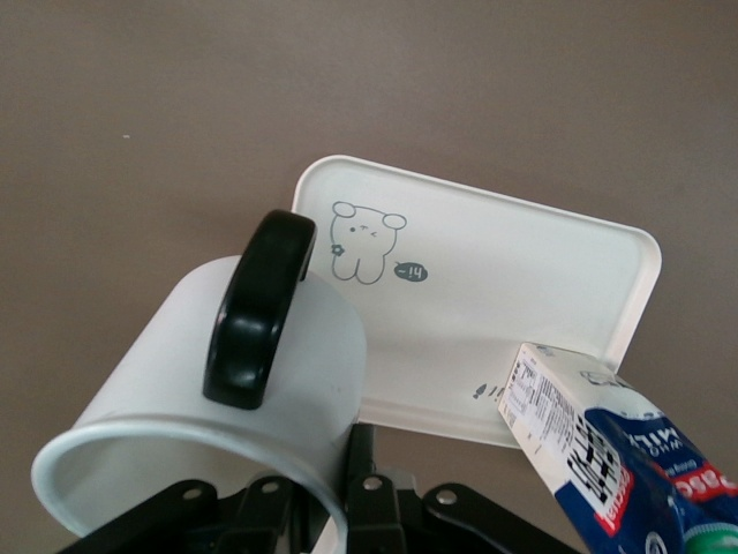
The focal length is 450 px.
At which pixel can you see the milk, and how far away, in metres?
column 600, row 463, 0.28 m
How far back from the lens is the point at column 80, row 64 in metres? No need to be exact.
About 0.32 m
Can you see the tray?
Yes
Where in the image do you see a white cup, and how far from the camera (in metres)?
column 232, row 391, 0.11 m
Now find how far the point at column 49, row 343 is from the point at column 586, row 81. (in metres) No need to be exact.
About 0.48 m
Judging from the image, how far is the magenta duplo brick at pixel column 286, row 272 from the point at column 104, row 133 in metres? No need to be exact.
I can't tell, because I don't see any magenta duplo brick.
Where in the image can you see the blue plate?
The camera can't see the blue plate from here.
